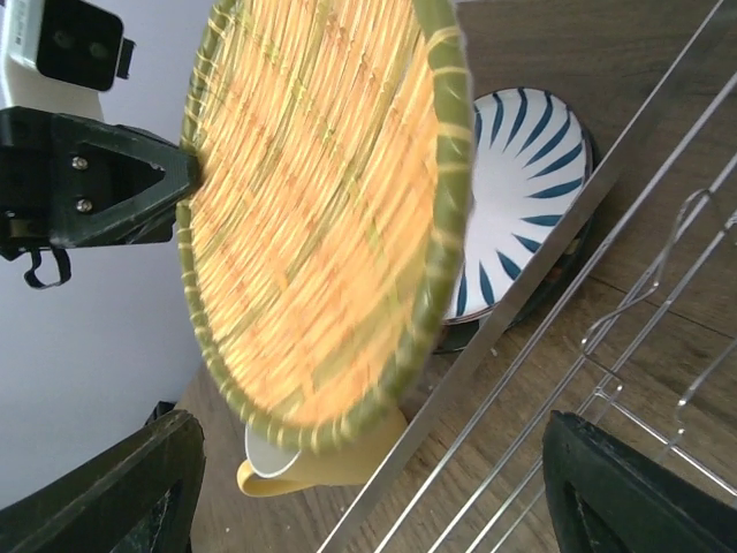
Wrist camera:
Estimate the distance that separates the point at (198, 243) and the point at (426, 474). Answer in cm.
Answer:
About 23 centimetres.
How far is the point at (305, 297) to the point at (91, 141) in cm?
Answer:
About 15 centimetres.
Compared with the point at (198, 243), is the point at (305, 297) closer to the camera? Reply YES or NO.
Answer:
YES.
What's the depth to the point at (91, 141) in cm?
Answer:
About 22 centimetres.
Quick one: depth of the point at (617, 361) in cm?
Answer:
About 25 centimetres.
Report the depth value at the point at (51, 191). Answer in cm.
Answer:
About 23 centimetres.
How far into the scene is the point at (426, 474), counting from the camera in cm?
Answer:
About 32 centimetres.
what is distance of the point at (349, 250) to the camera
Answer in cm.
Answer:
About 14 centimetres.
